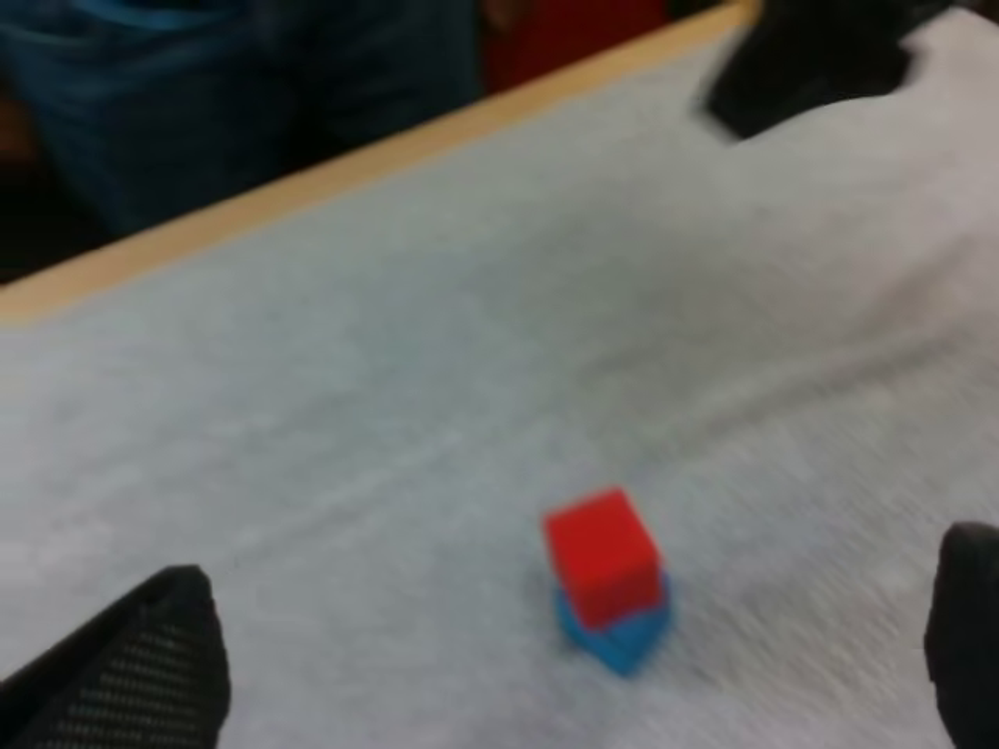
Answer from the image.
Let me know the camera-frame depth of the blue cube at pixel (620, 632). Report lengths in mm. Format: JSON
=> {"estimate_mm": 403}
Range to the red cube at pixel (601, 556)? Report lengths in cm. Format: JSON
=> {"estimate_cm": 38.8}
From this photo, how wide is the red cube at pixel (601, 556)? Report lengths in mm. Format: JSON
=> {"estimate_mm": 42}
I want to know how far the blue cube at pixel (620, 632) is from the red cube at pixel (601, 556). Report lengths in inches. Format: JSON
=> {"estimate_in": 1.5}
